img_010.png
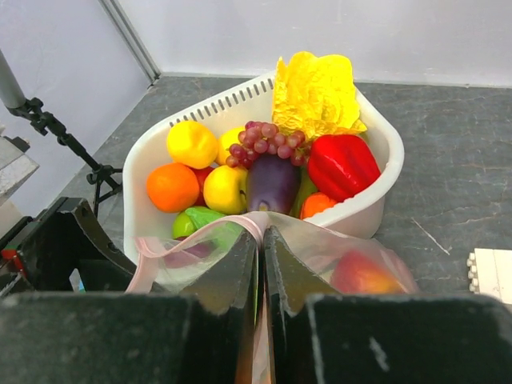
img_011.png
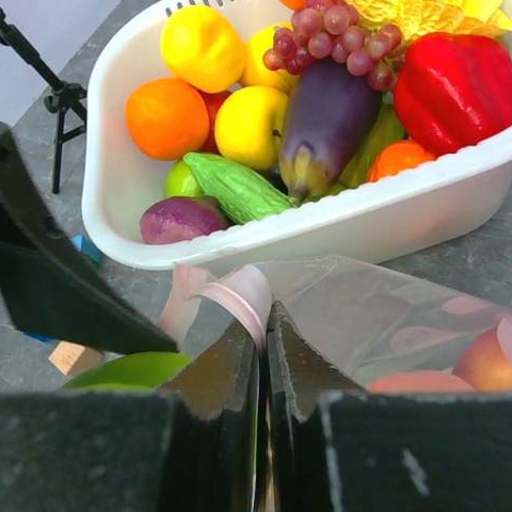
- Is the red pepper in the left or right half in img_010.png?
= right
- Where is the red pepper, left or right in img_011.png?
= right
